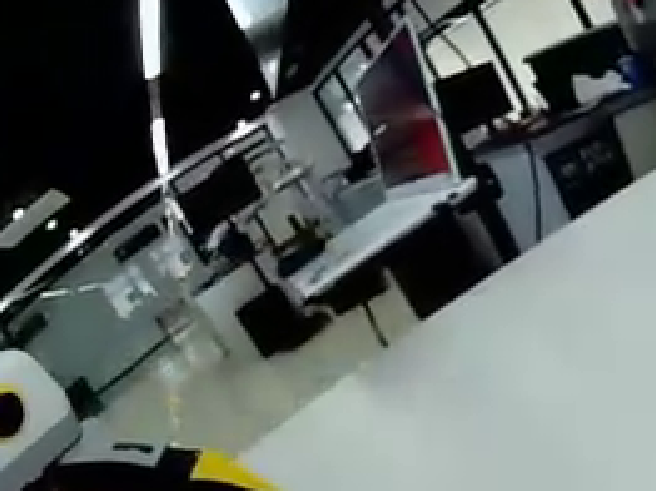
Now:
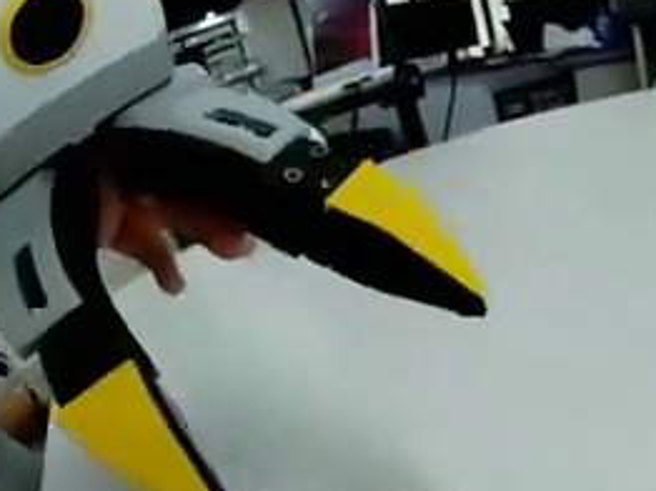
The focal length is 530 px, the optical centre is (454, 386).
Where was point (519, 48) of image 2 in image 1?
[554, 106]
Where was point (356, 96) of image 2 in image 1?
[445, 213]
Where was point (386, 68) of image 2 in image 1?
[468, 181]
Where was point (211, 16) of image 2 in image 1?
[242, 125]
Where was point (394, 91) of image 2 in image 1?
[474, 199]
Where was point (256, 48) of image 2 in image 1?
[296, 152]
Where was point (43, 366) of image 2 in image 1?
moved
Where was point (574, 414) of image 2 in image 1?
out of view
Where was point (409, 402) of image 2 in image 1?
out of view
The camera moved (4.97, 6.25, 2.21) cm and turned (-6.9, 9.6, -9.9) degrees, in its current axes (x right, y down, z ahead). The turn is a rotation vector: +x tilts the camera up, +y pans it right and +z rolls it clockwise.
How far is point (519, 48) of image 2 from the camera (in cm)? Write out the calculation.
In image 1: (554, 106)
Lens distortion: too large to triangulate
Depth by eye: about 213.2 cm
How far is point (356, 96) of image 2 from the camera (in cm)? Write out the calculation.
In image 1: (445, 213)
Lens distortion: too large to triangulate
Depth by eye: about 58.9 cm
